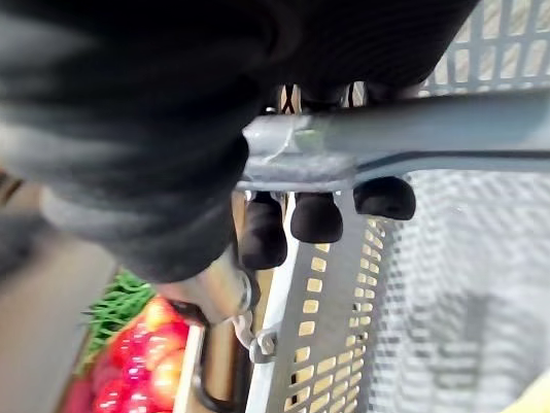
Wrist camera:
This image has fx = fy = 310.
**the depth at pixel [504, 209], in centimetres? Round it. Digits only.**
29

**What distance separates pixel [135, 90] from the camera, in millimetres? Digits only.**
44

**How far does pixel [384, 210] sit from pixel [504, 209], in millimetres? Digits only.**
235

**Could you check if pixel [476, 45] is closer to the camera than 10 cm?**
no

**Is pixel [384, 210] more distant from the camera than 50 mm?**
yes

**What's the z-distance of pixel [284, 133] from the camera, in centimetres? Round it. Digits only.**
10

